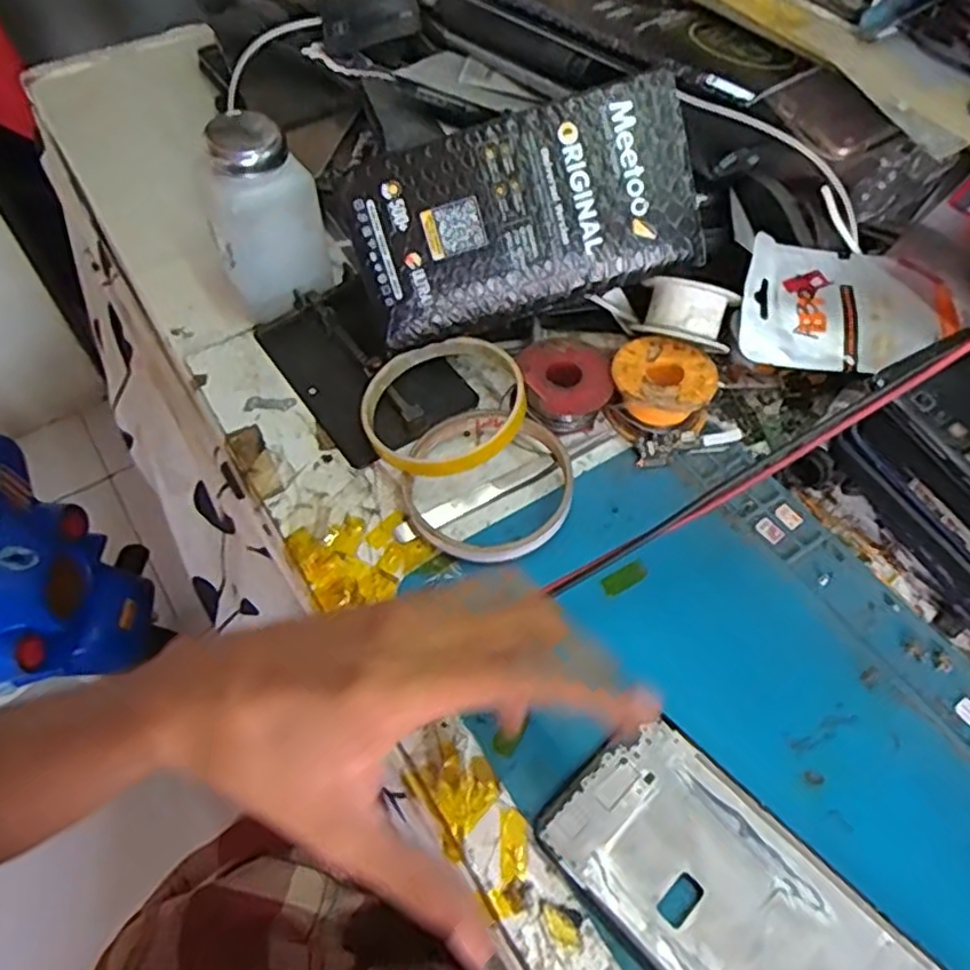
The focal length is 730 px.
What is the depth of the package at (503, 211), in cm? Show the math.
Opposite edges: (357, 262), (691, 163)
Actual size ≈ 17.6 cm
Apparent size = sqrt((691 - 357)^2 + (262 - 163)^2) = 348 px
Distance = focal length * actual size / apparent size = 730 * 17.6 / 348 = 36.9 cm
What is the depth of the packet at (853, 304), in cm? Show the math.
Opposite edges: (743, 285), (967, 327)
Actual size ≈ 11.7 cm
Apparent size = sqrt((967 - 743)^2 + (327 - 285)^2) = 228 px
Distance = focal length * actual size / apparent size = 730 * 11.7 / 228 = 37.5 cm
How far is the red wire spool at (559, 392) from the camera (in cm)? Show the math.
Opposite edges: (525, 386), (614, 386)
Actual size ≈ 4.7 cm
Apparent size = 614 - 525 = 89 px
Distance = focal length * actual size / apparent size = 730 * 4.7 / 89 = 38.6 cm
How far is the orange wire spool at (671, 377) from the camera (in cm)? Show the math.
Opposite edges: (611, 378), (718, 378)
Actual size ≈ 5.6 cm
Apparent size = 718 - 611 = 107 px
Distance = focal length * actual size / apparent size = 730 * 5.6 / 107 = 38.2 cm
